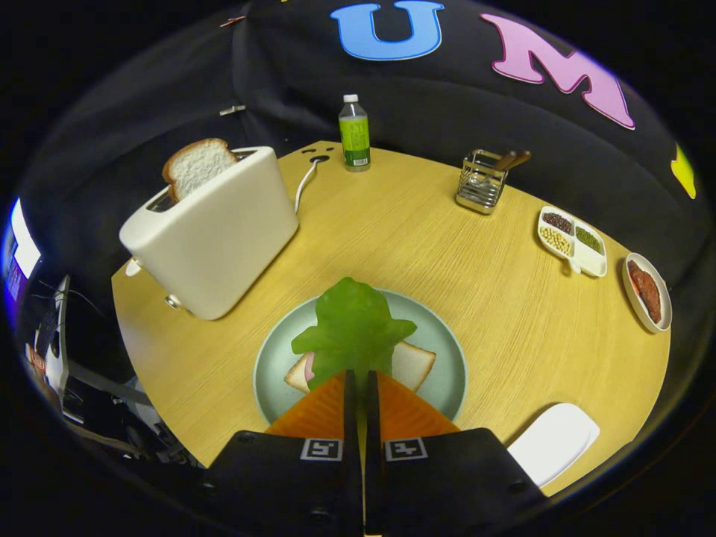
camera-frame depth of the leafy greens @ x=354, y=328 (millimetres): 164
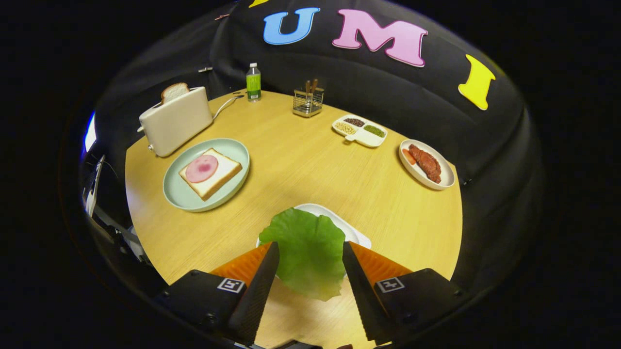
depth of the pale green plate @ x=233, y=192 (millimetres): 242
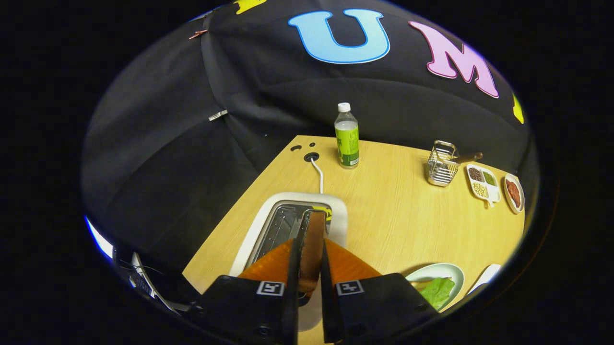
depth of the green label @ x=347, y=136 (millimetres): 385
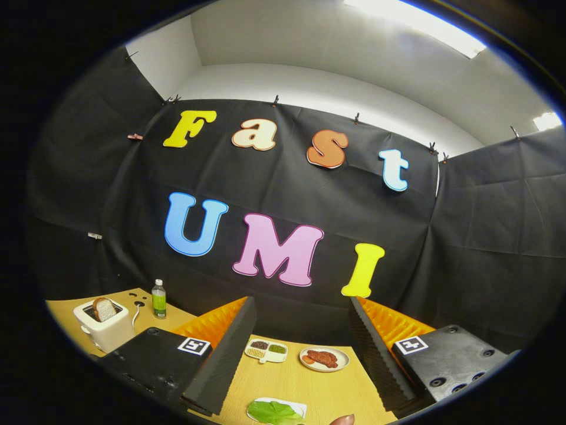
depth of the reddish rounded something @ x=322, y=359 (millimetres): 503
